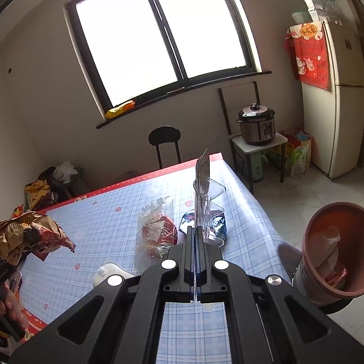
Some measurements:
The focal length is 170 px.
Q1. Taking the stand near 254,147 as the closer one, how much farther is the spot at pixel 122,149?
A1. 0.28 metres

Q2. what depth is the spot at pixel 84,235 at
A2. 0.53 metres

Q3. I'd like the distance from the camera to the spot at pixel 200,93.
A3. 1.26 metres

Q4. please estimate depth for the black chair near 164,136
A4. 1.10 metres

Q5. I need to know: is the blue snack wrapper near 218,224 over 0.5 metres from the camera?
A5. no

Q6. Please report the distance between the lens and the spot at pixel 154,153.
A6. 1.51 metres

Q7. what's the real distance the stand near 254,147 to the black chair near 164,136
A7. 0.64 metres

